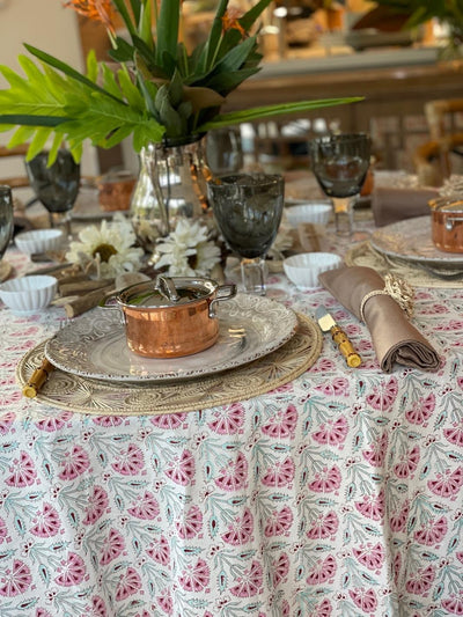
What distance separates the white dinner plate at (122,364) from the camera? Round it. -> 5 feet
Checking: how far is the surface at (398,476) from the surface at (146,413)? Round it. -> 1 foot
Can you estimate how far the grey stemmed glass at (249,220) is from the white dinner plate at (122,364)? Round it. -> 1 foot
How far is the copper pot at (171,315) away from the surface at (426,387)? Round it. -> 1 foot
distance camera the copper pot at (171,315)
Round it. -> 5 feet
